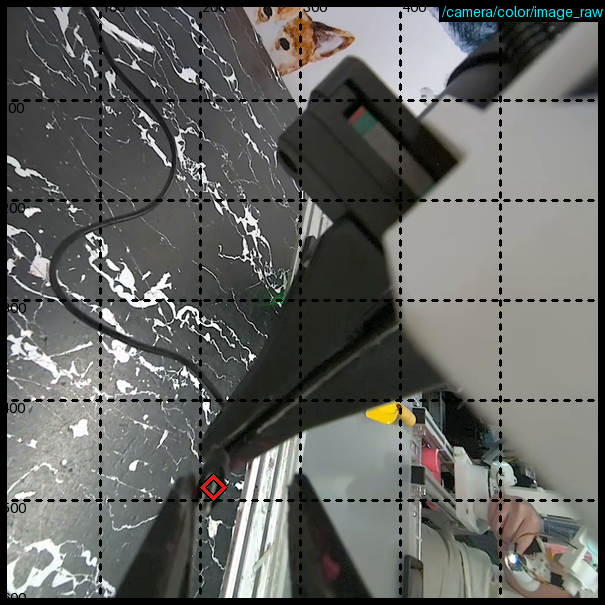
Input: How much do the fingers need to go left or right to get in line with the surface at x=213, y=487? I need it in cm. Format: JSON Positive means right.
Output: {"right_cm": -1.0}
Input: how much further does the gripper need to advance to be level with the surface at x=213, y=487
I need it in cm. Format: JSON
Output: {"value_cm": 1.1}
